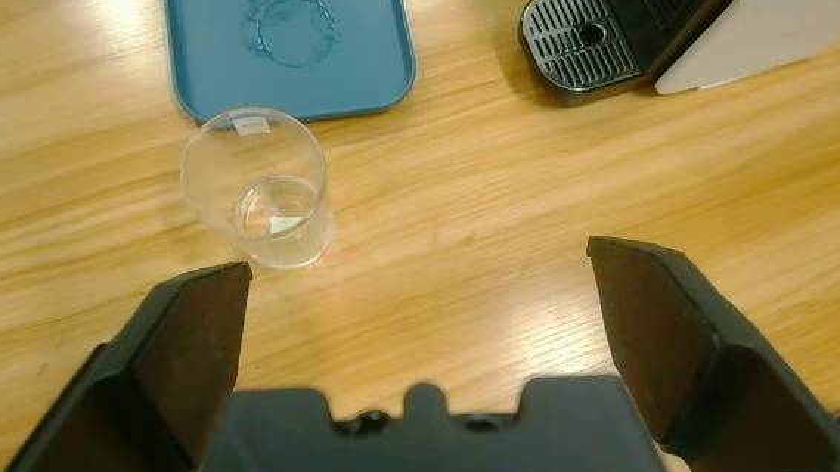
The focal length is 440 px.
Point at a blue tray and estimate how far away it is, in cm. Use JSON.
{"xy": [287, 16], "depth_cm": 32.7}
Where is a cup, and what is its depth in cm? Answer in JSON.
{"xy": [253, 167], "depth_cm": 30.7}
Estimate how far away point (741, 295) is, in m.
0.327
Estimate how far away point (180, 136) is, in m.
0.306
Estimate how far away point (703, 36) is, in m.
0.281
